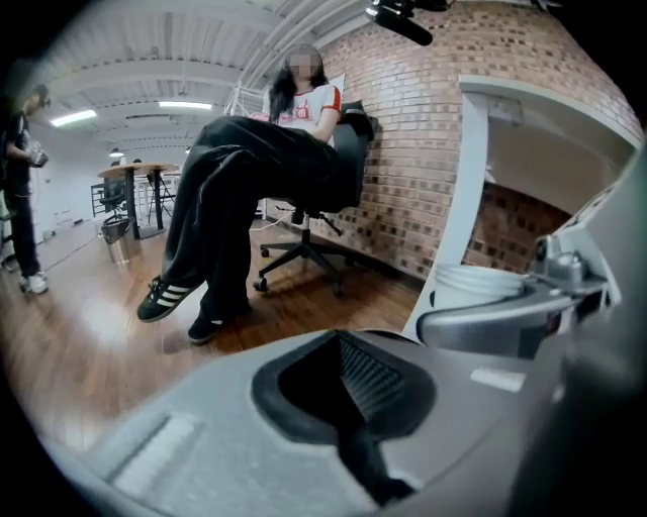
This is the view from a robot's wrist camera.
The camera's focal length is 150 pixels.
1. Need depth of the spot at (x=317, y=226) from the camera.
1.331 meters.
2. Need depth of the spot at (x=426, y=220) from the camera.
0.721 meters.
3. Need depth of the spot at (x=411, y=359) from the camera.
0.062 meters.
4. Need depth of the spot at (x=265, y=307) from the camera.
0.561 meters.
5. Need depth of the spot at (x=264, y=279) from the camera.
0.658 meters.
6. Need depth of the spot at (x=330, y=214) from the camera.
1.211 meters.
